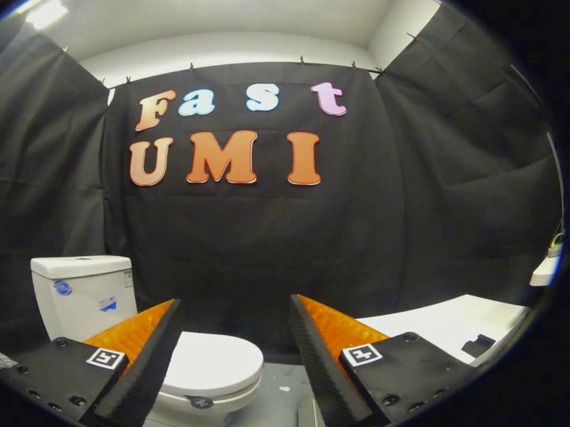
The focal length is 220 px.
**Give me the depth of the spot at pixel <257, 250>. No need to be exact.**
122 centimeters

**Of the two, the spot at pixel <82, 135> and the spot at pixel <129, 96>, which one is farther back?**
the spot at pixel <129, 96>

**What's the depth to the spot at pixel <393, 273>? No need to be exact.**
114 centimeters

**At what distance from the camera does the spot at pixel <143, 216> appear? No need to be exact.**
126 centimeters

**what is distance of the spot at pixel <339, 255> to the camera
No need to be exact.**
119 centimeters

